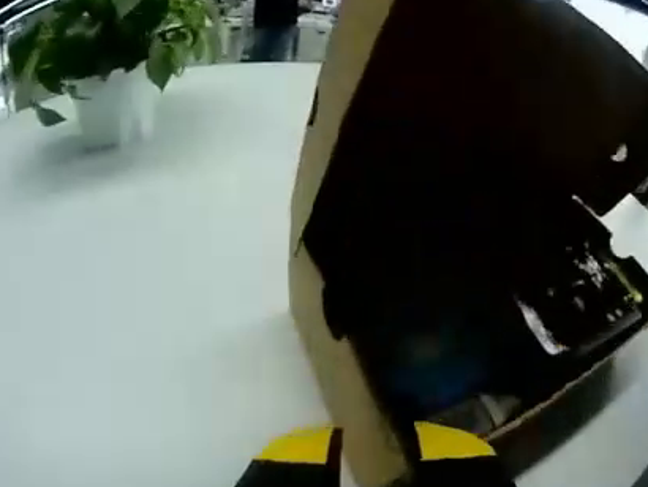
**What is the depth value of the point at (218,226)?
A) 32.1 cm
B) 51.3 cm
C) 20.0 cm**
A

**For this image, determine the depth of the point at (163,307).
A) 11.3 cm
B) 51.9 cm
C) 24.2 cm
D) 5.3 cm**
C

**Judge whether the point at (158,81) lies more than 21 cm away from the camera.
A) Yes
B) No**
A

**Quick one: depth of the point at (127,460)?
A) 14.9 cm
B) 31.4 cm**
A

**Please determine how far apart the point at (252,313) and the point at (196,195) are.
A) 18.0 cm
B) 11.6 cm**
A

